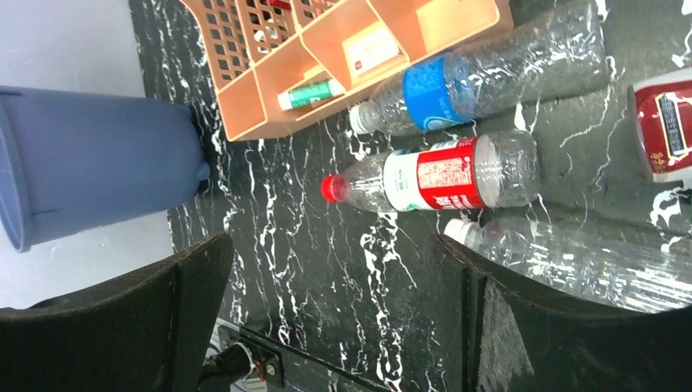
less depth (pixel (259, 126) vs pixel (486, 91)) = pixel (486, 91)
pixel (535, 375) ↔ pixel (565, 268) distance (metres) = 0.29
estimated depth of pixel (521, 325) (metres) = 0.07
